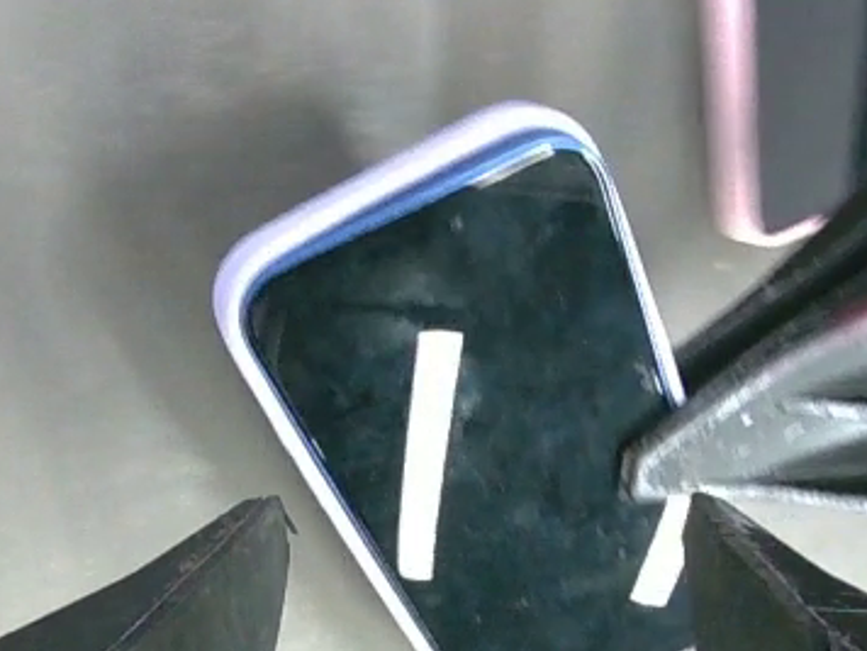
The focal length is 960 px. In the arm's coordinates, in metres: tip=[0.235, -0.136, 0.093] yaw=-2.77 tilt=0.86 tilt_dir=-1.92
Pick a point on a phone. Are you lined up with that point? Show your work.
Phone: pixel (444, 330)
Where the gripper would land if lowered straight down: (358, 458)
Gap right in the picture ≈ 0.013 m
Gap up in the picture ≈ 0.025 m
Picture right, in the arm's axes = (cos(yaw), sin(yaw)) = (cos(-2.77), sin(-2.77)) = (-0.932, -0.363)
Picture up, in the arm's axes = (-sin(yaw), cos(yaw)) = (0.363, -0.932)
Move = gap right × picture right + gap up × picture up = 0.013 × (-0.932, -0.363) + 0.025 × (0.363, -0.932) = (-0.003, -0.028) m
New position = tip + move = (0.235, -0.136) + (-0.003, -0.028) = (0.232, -0.164) m
Distance to move = √((-0.003)² + (-0.028)²) = 0.028 m
Lined up (within 0.02 m)? 0.028 ≥ 0.02, so no
